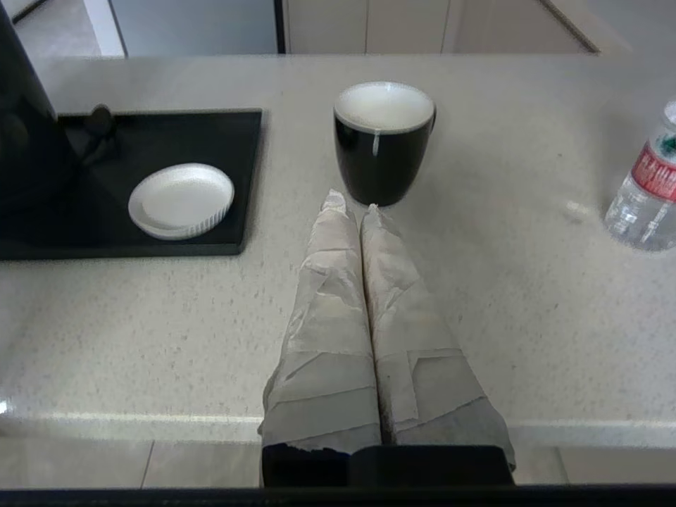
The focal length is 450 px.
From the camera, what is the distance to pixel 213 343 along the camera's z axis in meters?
0.329

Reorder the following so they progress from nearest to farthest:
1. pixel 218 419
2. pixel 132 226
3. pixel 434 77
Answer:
pixel 218 419, pixel 132 226, pixel 434 77

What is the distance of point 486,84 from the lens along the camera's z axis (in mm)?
601

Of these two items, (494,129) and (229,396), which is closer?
(229,396)

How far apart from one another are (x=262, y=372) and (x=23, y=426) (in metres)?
0.160

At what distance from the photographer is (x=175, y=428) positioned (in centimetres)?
29.4

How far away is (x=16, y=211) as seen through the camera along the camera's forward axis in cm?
41.3

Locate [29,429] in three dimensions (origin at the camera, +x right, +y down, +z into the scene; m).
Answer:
(-0.205, 0.117, 0.291)

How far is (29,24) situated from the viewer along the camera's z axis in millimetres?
3145

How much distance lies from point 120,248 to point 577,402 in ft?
1.209

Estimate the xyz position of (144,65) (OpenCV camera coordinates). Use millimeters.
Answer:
(-275, -267, 633)

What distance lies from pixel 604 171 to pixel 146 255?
464 mm

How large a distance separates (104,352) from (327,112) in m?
0.368

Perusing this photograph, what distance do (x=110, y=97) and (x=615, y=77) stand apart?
0.664 metres

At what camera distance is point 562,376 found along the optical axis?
0.329m

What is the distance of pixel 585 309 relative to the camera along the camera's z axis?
36.9cm

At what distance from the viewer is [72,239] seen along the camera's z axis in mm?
392

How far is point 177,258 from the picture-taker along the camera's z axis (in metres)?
0.381

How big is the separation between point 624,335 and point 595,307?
0.096 feet

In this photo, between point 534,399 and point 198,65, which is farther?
point 198,65

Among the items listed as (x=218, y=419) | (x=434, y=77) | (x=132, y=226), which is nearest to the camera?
(x=218, y=419)

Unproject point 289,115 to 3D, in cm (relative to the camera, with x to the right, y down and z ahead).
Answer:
(-5.8, -16.6, 54.6)
